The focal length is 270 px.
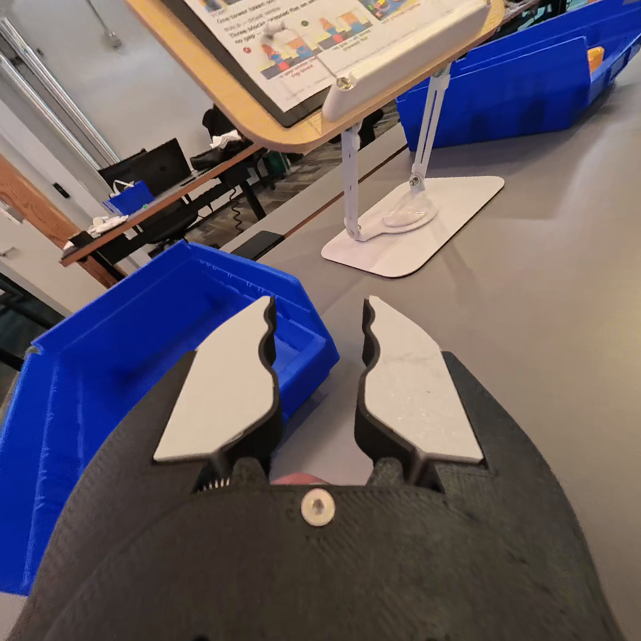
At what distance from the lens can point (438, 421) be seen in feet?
0.225

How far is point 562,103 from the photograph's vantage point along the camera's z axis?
0.366m

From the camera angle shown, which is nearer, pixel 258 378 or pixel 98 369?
pixel 258 378

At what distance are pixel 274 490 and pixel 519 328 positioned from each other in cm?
22.7

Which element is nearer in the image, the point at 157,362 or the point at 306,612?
the point at 306,612

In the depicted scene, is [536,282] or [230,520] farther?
[536,282]

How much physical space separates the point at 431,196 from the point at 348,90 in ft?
0.768

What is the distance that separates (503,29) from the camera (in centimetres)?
253.5

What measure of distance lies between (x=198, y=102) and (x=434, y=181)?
4.696 meters

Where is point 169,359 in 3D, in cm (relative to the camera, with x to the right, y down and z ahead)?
(-20.4, 5.3, 36.5)

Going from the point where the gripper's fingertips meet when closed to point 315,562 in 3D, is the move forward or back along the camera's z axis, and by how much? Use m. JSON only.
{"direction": "back", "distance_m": 0.100}

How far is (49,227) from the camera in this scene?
1.938 meters

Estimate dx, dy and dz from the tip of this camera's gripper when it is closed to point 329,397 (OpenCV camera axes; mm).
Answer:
(7, 76, 88)

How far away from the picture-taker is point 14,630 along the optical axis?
3.9 cm

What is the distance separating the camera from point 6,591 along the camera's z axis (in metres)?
0.125

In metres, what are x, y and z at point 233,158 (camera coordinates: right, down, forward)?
(-0.491, -0.909, 1.511)

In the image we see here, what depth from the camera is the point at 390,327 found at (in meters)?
0.103

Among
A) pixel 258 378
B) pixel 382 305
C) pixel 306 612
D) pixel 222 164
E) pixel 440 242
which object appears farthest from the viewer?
pixel 222 164

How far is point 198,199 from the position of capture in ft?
5.064

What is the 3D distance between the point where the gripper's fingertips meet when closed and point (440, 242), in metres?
0.235

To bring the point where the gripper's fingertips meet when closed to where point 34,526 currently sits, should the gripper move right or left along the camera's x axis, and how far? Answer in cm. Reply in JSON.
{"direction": "left", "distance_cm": 16.3}

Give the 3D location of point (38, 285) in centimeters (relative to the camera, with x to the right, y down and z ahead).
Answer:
(-316.8, -39.2, 301.8)

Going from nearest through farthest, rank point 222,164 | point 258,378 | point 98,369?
point 258,378 → point 98,369 → point 222,164

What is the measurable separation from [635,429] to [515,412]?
0.052 meters

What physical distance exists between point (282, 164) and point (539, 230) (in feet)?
15.843

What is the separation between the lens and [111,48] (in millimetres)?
3077

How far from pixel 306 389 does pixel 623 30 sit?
707mm
